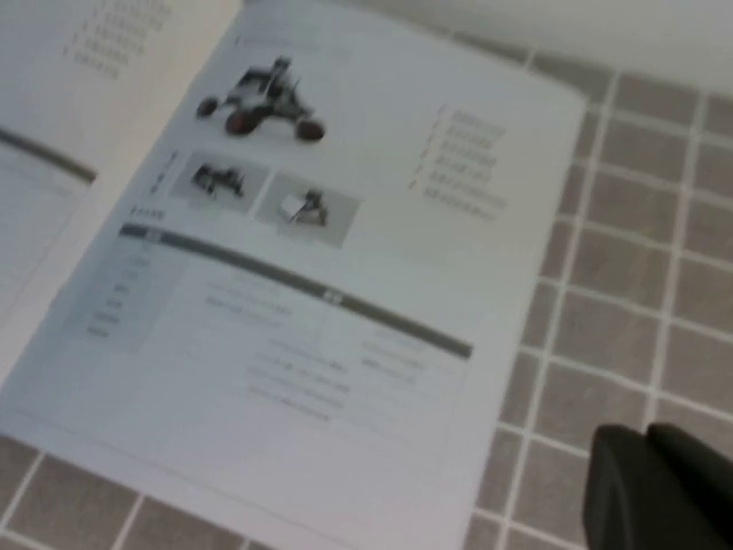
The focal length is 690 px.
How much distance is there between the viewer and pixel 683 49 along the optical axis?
383mm

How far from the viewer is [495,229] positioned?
0.358 meters

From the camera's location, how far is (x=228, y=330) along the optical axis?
318mm

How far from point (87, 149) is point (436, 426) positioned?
23.6cm

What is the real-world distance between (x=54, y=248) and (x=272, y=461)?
6.04 inches

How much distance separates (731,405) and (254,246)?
0.771ft

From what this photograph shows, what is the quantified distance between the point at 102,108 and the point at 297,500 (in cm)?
23.9

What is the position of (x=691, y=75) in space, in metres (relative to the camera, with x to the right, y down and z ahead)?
(0.191, -0.119, 0.397)

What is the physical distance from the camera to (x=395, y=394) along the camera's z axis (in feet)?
1.024

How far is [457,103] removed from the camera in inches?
15.49

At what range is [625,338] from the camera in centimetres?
33.3

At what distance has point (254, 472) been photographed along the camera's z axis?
0.961 ft

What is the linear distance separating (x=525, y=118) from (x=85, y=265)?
24.9cm

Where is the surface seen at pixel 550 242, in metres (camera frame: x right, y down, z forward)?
(0.100, -0.021, 0.357)

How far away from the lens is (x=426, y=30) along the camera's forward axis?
417mm

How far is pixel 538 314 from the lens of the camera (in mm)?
338

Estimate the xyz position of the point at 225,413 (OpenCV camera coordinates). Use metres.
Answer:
(-0.058, 0.057, 0.302)

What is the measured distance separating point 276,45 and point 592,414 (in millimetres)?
268
